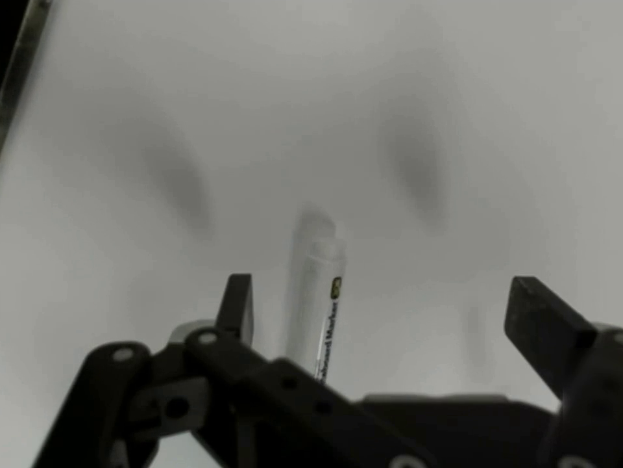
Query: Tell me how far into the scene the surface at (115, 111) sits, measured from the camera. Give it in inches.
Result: Around 6.6 inches.
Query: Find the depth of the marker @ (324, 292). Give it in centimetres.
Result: Around 18.9 centimetres.
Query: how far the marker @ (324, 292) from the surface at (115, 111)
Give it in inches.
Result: Around 4.1 inches.
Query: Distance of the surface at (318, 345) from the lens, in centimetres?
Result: Around 19.7 centimetres.
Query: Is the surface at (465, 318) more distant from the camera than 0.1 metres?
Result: Yes.
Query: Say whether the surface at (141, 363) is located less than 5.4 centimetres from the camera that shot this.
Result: No.
